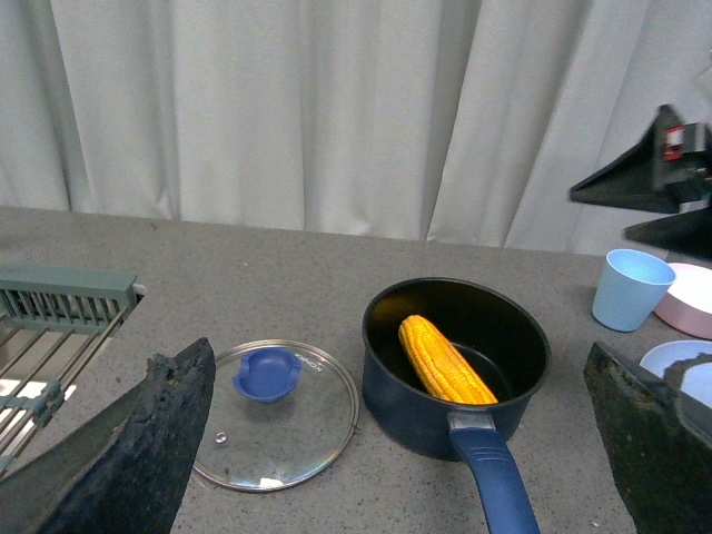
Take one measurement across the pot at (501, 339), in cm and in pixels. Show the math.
True span ≈ 14.4 cm
Edge pixels: (364, 399), (525, 409)
Apparent span = √((525 - 364)² + (409 - 399)²) = 161 px
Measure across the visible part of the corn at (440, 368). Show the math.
True span ≈ 4.5 cm
Edge pixels: (423, 383), (459, 353)
Apparent span = √((459 - 423)² + (383 - 353)²) = 47 px
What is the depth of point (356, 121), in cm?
62.3
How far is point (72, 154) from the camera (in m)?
0.70
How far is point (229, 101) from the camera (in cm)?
61.4
